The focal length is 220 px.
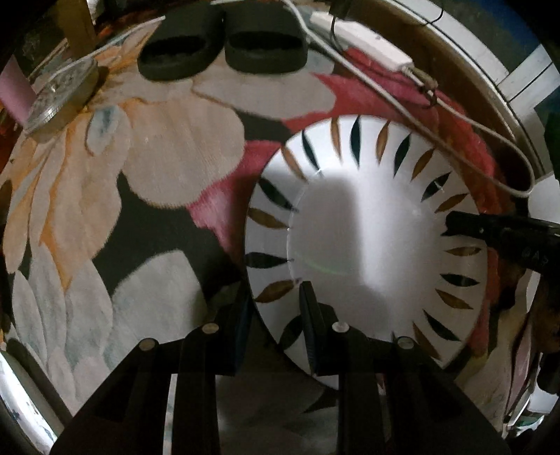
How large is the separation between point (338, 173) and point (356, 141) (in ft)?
0.102

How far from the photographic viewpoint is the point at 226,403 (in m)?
0.113

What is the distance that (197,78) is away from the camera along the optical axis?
0.171 metres

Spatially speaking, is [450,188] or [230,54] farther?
[230,54]

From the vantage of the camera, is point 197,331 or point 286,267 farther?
point 286,267

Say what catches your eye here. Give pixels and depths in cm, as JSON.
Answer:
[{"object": "rug", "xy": [175, 158], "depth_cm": 14.8}]

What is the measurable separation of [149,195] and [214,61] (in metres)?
0.176

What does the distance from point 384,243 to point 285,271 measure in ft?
0.267

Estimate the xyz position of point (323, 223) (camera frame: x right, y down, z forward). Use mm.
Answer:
(31, -7, 149)

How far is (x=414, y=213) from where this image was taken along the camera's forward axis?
6.27 inches

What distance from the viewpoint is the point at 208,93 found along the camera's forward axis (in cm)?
16.8

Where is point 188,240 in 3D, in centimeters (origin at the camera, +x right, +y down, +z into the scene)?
(-6.1, 0.5, 13.6)

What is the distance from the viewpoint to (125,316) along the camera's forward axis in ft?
0.378

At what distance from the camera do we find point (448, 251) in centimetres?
14.4

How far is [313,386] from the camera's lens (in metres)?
0.125

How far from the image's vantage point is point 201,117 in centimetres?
16.0

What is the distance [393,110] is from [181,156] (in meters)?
0.241

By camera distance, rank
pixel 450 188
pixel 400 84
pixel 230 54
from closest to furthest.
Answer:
1. pixel 450 188
2. pixel 230 54
3. pixel 400 84
